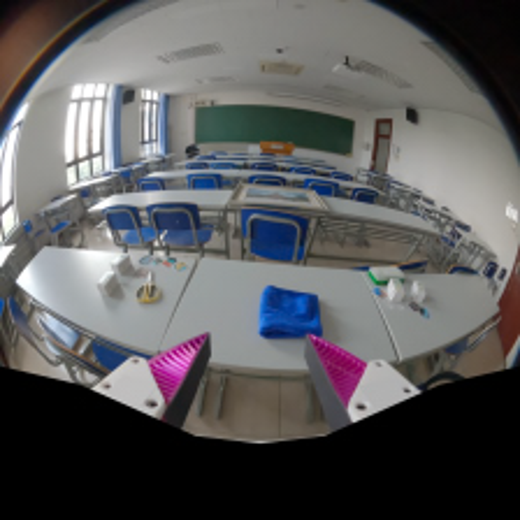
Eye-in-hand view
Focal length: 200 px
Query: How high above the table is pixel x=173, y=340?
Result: approximately 0.0 centimeters
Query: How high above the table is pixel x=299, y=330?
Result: approximately 3.2 centimeters
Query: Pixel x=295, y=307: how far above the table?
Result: approximately 2.8 centimeters
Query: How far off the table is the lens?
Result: approximately 41.8 centimeters
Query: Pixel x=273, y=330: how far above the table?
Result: approximately 2.7 centimeters
